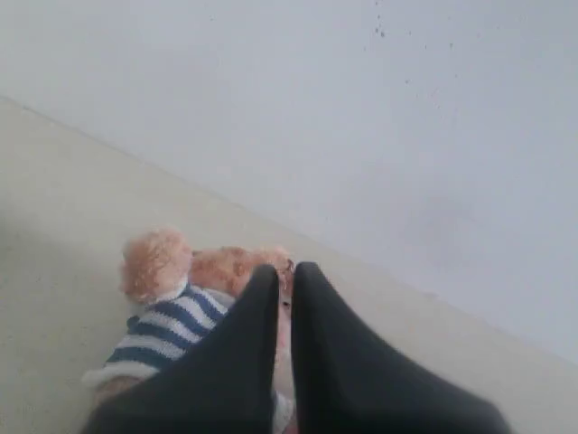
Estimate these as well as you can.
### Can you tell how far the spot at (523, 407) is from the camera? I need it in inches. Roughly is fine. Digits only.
23

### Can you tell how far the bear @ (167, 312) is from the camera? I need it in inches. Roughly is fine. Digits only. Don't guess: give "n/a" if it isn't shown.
11

